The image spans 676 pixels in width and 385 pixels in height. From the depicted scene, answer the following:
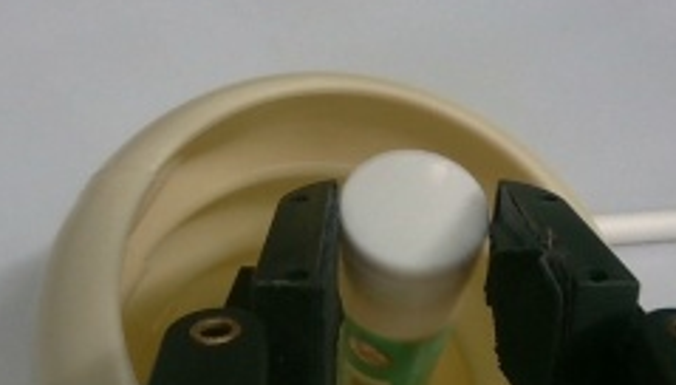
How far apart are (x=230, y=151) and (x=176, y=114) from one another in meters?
0.016

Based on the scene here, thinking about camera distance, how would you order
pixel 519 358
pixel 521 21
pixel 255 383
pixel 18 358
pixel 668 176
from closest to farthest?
pixel 255 383
pixel 519 358
pixel 18 358
pixel 668 176
pixel 521 21

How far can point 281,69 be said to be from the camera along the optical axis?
0.826 feet

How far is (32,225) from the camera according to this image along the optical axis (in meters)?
0.192

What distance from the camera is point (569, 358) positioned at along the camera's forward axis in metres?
0.075

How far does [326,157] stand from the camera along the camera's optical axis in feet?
0.350

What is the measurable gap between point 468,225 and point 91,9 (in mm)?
209

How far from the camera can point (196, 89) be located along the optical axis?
0.776 feet

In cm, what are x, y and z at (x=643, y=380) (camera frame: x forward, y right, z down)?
(6.6, 3.4, 2.1)

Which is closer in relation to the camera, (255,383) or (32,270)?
(255,383)

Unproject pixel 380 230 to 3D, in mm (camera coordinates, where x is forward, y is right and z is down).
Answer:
(90, 6, 6)

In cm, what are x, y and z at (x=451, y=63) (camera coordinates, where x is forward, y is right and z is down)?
(27.7, 5.1, -5.8)

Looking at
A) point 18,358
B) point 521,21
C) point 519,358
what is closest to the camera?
point 519,358

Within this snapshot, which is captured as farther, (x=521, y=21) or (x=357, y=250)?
(x=521, y=21)

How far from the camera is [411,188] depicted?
93 millimetres

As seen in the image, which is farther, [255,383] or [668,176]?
[668,176]

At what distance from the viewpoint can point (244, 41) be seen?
0.257 metres

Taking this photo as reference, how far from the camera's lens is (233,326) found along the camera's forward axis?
0.073 meters

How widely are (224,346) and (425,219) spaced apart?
3.6 cm

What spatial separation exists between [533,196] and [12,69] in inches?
7.84

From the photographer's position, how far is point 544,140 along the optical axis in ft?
0.863

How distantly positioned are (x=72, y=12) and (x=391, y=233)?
0.205 metres
